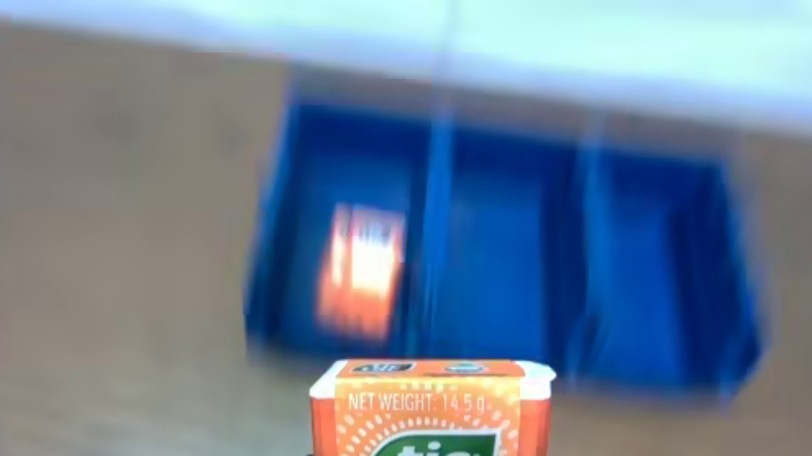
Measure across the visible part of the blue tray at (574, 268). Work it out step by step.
Physical span ≈ 29.0 cm
Opposite edges: (260, 222), (747, 284)
Apparent span = √((747 - 260)² + (284 - 222)²) = 491 px
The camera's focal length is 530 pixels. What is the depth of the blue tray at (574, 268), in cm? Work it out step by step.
Distance from the camera = focal length · physical span / apparent span = 530 · 29.0 / 491 = 31.3 cm
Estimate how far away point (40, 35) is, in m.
0.419
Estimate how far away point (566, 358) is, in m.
0.323
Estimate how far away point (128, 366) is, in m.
0.325
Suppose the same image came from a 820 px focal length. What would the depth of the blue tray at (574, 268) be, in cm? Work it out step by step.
Distance from the camera = focal length · physical span / apparent span = 820 · 29.0 / 491 = 48.4 cm
